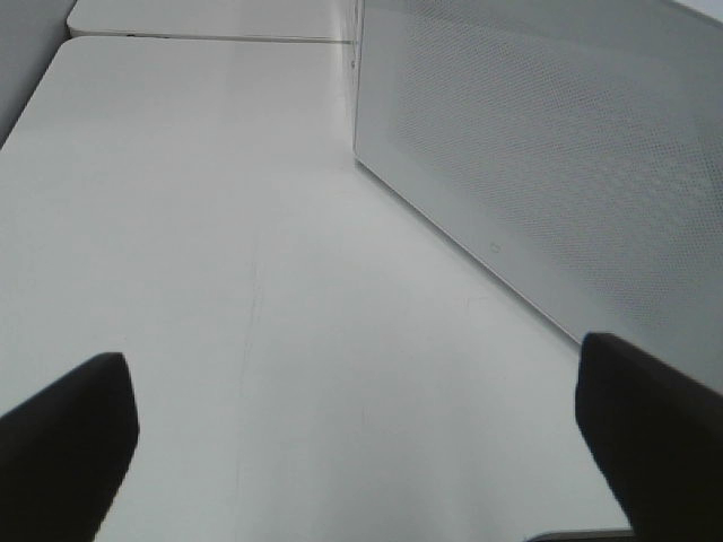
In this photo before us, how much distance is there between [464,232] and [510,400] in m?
0.139

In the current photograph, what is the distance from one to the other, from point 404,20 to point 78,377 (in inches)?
14.36

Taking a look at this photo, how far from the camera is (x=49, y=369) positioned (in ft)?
1.282

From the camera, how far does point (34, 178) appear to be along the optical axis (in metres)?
0.517

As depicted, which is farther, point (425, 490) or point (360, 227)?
point (360, 227)

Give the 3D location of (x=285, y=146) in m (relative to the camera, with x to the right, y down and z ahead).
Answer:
(-0.075, -0.101, 0.562)

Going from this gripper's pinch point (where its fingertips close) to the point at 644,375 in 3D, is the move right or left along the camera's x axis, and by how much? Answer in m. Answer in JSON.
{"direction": "right", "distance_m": 0.050}

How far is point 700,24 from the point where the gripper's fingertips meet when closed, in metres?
0.248

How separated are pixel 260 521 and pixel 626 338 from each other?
260mm

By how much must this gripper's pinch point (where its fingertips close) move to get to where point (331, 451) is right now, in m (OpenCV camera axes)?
(-0.018, 0.100, 0.240)

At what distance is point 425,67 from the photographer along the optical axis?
409 mm

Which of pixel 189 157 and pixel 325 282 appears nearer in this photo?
pixel 325 282

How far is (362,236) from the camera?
486 millimetres

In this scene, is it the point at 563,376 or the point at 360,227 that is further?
the point at 360,227

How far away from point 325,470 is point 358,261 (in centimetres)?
17.3

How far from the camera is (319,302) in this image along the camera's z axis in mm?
438

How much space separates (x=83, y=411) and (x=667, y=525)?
10.1 centimetres

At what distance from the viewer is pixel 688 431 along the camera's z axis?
8.6cm

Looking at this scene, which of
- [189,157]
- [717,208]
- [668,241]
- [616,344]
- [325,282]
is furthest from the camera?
[189,157]

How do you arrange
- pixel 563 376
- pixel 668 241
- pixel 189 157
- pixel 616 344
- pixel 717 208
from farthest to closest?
1. pixel 189 157
2. pixel 563 376
3. pixel 668 241
4. pixel 717 208
5. pixel 616 344

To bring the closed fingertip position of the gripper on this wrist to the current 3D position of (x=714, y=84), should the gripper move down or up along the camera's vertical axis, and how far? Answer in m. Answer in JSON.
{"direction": "up", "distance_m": 0.108}

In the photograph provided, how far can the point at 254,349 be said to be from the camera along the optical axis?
40.8 cm

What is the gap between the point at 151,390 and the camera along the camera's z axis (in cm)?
38.4

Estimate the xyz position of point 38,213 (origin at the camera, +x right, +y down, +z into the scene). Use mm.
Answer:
(-277, -28, 487)

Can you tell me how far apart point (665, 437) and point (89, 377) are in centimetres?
10.1

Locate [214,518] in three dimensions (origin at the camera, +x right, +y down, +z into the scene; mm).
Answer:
(-86, 161, 332)

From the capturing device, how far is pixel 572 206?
1.182ft
